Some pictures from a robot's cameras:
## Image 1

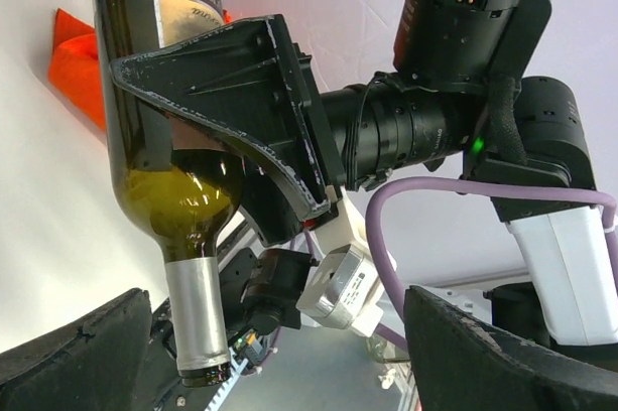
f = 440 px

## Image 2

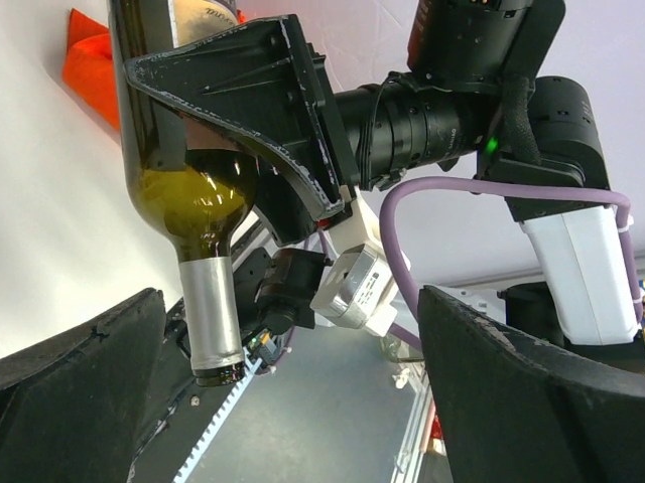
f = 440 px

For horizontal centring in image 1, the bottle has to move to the right.
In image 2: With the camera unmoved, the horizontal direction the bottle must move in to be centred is right.
